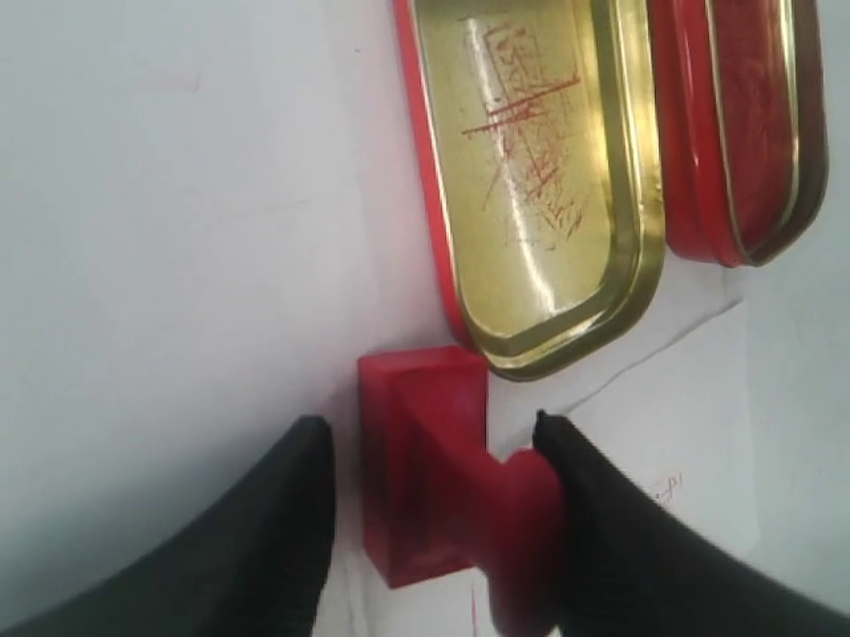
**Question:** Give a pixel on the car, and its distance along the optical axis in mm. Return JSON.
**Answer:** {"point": null, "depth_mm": null}

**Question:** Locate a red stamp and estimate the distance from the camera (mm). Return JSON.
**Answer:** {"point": [413, 498], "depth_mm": 117}

